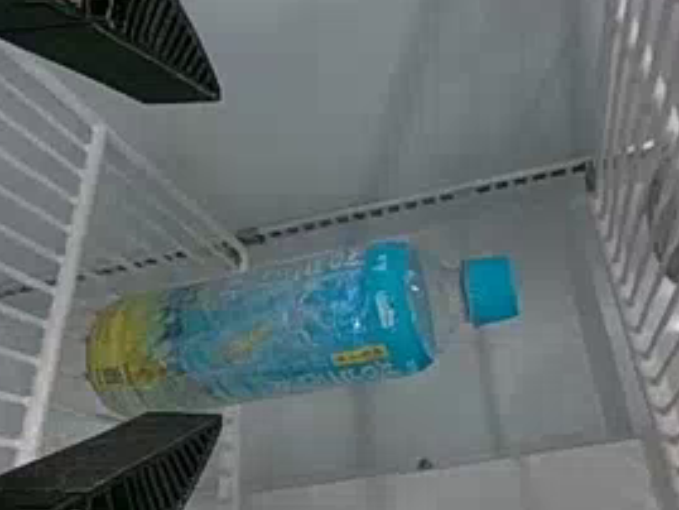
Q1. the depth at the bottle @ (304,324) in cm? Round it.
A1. 24

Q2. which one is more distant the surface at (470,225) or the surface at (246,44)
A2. surface at (470,225)

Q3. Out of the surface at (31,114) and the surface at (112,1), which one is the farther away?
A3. surface at (31,114)

